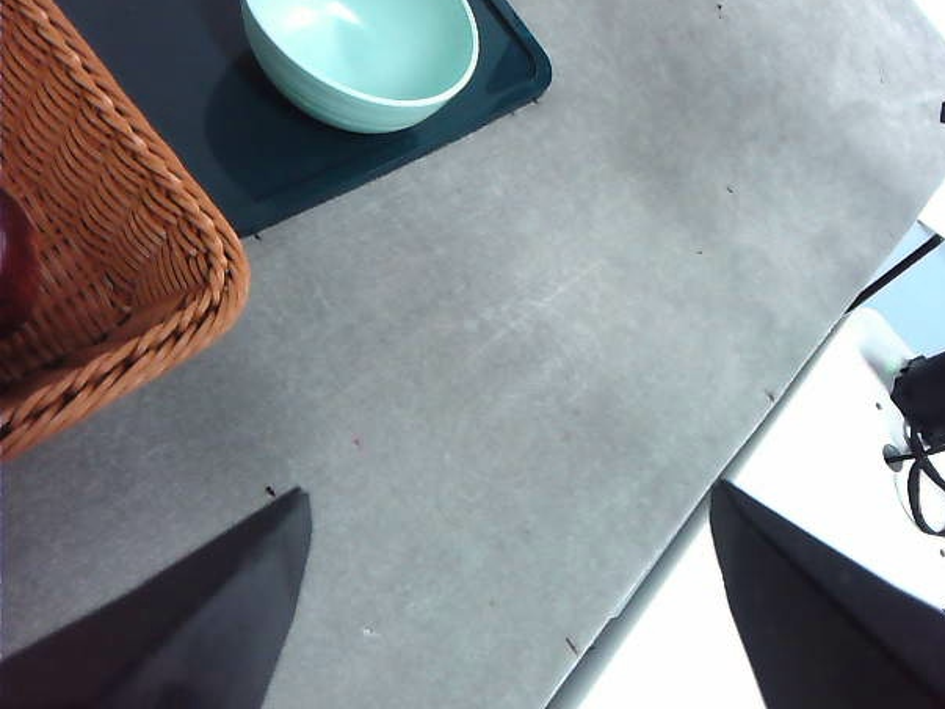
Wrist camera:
Operator: For the TCP to reach the dark tray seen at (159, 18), what translation is needed in the TCP frame? Answer in centimeters. Use signs: + is left and down and forward.
Robot: 18.1, -9.4, 29.1
Operator: left or right for the bowl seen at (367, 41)
Robot: left
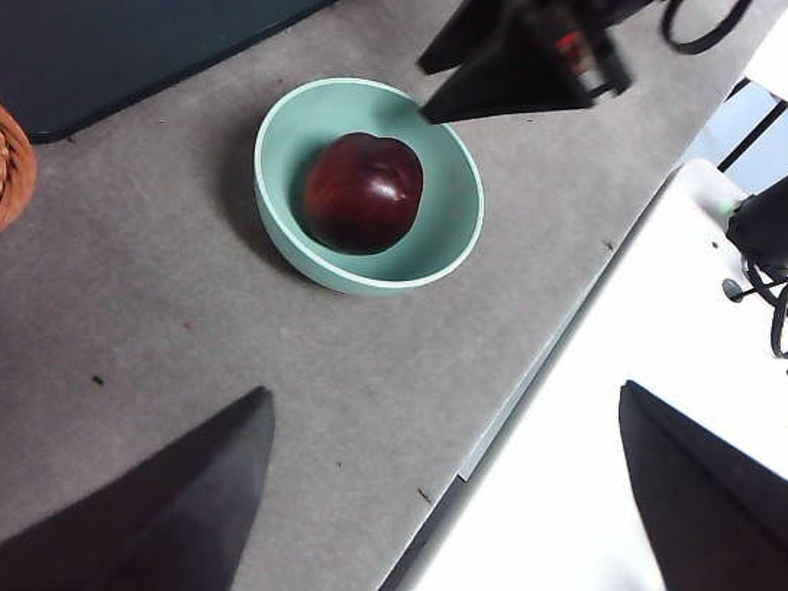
Operator: For the TCP to reach the bowl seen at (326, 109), what translation is needed in the TCP frame? Answer in centimeters. Positive means left and down and forward.
Robot: 6.8, -1.4, 25.8
Operator: left or right for the basket weave
Robot: left
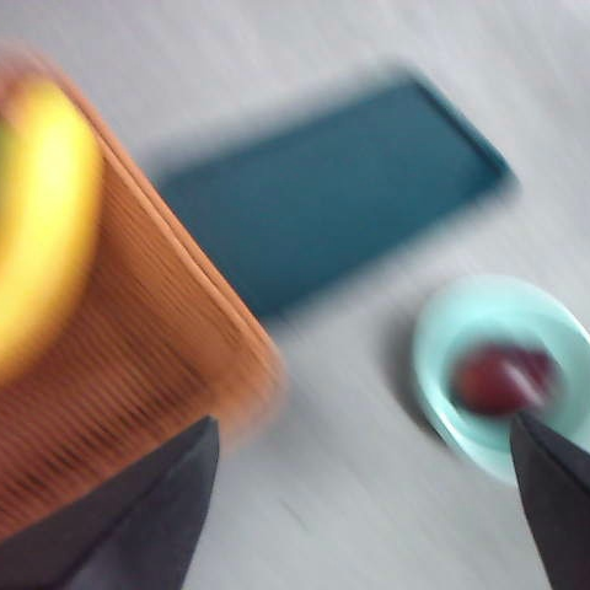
Operator: left or right for the bowl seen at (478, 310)
Robot: right
